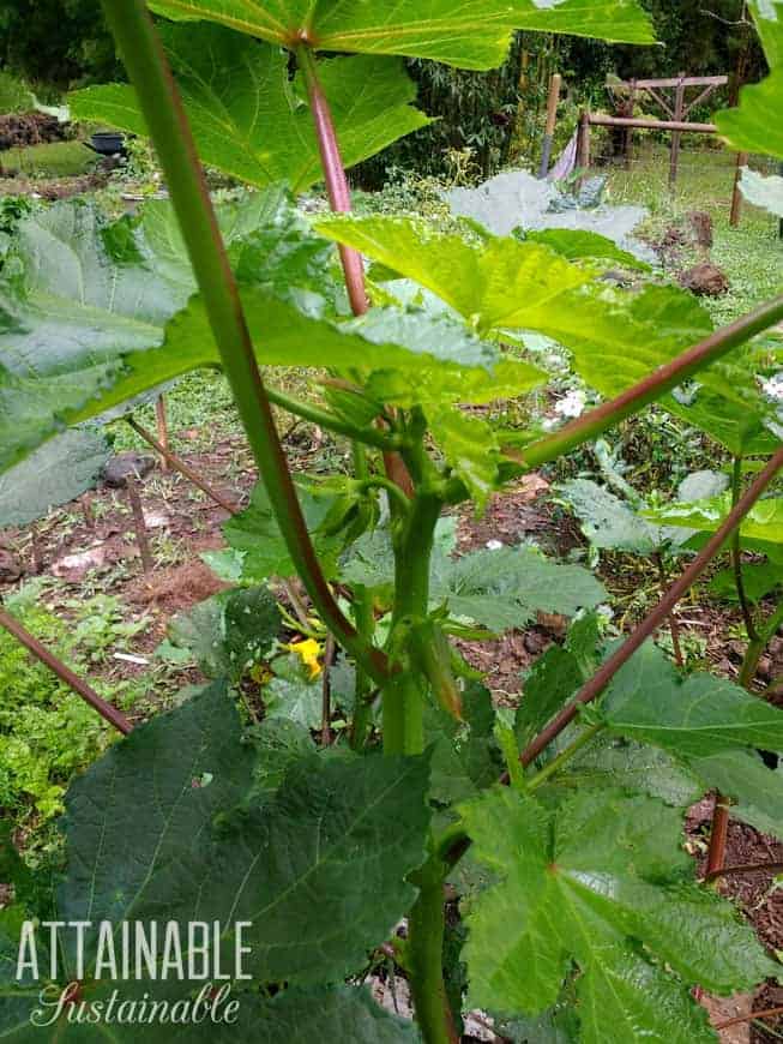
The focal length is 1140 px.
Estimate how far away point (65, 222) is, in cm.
56.3
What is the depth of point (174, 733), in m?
0.627
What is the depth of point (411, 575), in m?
0.569
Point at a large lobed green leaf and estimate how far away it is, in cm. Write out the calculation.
Position in the image: (535, 295)
Endpoints: (315, 223), (686, 346)
Apparent size = √((686 - 315)² + (346 - 223)²) = 391 px
Actual size ≈ 16.7 cm
Distance = focal length · actual size / apparent size = 1140 · 16.7 / 391 = 48.7 cm
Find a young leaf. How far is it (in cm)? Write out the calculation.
Position in the image: (266, 107)
Endpoints: (76, 93), (428, 121)
Apparent size = √((428 - 76)² + (121 - 93)²) = 353 px
Actual size ≈ 23.4 cm
Distance = focal length · actual size / apparent size = 1140 · 23.4 / 353 = 75.6 cm
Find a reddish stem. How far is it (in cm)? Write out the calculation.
Position in the image: (335, 179)
Endpoints: (306, 47), (363, 313)
Apparent size = √((363 - 306)² + (313 - 47)²) = 272 px
Actual size ≈ 16.1 cm
Distance = focal length · actual size / apparent size = 1140 · 16.1 / 272 = 67.5 cm
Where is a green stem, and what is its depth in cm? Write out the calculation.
Position in the image: (401, 622)
Endpoints: (398, 751), (420, 492)
Apparent size = √((420 - 398)² + (751 - 492)²) = 260 px
Actual size ≈ 13.0 cm
Distance = focal length · actual size / apparent size = 1140 · 13.0 / 260 = 57.0 cm
